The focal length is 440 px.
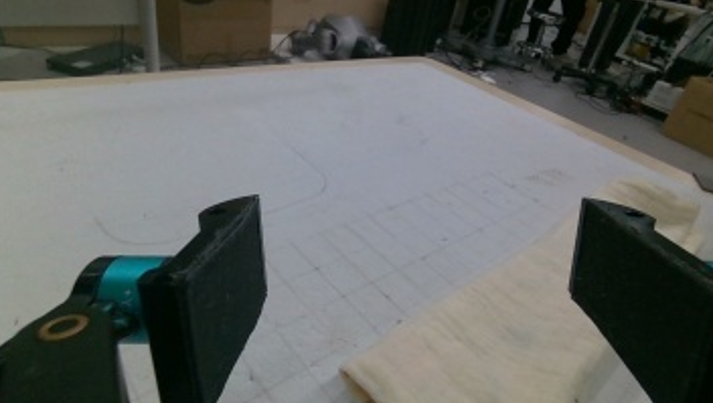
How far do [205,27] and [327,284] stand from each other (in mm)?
2306

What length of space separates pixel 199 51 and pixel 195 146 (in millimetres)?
2178

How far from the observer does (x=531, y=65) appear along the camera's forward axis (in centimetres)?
356.3

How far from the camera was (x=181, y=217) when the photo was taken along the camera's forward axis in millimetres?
255

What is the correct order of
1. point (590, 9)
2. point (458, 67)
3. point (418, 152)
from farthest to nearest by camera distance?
point (590, 9) > point (458, 67) > point (418, 152)

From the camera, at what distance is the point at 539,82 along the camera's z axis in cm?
330.9

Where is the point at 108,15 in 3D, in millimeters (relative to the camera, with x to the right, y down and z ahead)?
(-923, -696, 1658)

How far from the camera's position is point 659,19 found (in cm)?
321.6

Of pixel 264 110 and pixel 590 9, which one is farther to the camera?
pixel 590 9

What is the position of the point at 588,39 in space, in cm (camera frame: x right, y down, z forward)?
(179.9, -125.7, 330.7)

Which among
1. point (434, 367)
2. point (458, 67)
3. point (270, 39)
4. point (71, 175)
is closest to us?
point (434, 367)

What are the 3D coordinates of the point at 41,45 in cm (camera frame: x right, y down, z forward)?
(-151.0, -75.0, 214.7)

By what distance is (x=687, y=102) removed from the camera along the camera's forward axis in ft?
8.340

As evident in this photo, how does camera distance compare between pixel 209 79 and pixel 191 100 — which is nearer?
pixel 191 100

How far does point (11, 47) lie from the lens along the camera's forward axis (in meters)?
2.067

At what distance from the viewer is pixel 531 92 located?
3020 millimetres

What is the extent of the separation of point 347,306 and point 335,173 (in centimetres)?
13.0

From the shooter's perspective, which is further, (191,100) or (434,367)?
(191,100)

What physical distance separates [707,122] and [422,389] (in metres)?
3.132

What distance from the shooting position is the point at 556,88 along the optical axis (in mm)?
3237

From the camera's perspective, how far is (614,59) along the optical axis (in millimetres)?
3347

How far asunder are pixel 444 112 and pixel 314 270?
300 mm

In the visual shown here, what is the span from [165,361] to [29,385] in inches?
0.67
